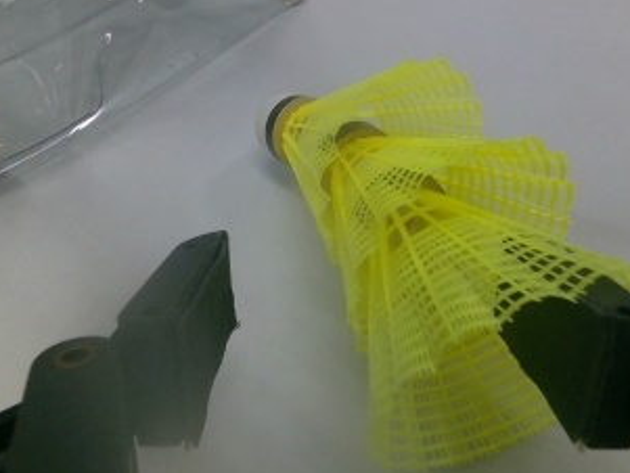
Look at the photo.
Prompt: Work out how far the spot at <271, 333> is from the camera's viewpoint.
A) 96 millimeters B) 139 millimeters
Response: B

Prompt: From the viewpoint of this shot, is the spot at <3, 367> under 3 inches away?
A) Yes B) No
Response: B

